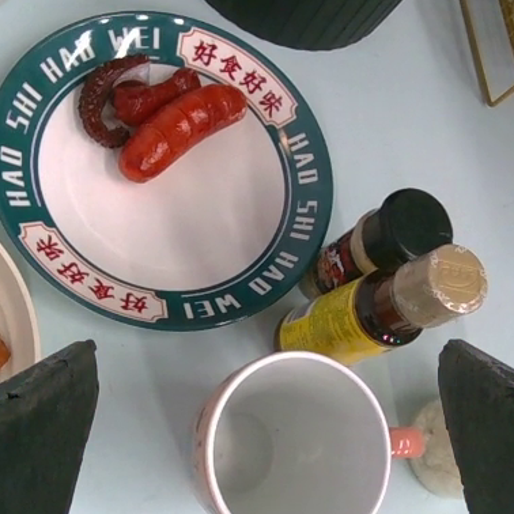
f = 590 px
If you convert top-origin pixel y to y-up coordinates using y' = height - y, which has the larger y', the yellow-labelled bottle located at (x=375, y=313) or the pink-handled mug?
the yellow-labelled bottle
Sweeping a sheet leftward across the whole view, which ends up covered first: the pink-handled mug or the yellow-labelled bottle located at (x=375, y=313)?
the yellow-labelled bottle
Which appears later when sweeping across the photo from right to left, the dark-capped bottle located at (x=399, y=231) or the pink-handled mug?
the pink-handled mug
If the screen darkens row by row starting at the bottom, which of the pink-handled mug or the yellow-labelled bottle located at (x=375, y=313) goes dark first?
the pink-handled mug
If the picture stays fixed, which way must the frame move to put the dark-capped bottle located at (x=399, y=231) in the centre, right or left?
right
